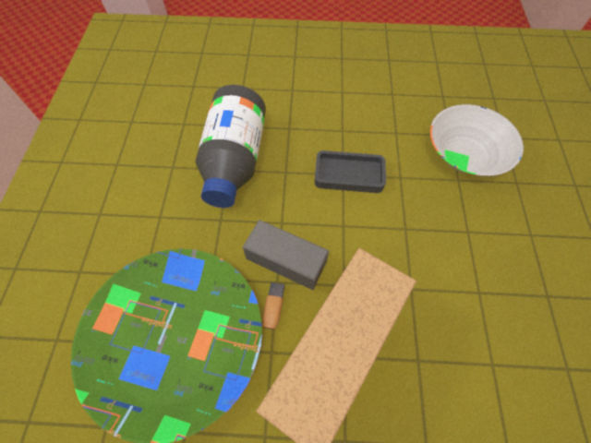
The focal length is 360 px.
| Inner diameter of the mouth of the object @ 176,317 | 5.6 inches |
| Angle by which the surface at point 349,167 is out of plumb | 90° |
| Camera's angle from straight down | 27° |
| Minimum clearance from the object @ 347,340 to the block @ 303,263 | 0.7 inches |
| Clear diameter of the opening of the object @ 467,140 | 3.3 inches |
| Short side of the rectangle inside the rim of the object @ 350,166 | 1.3 inches |
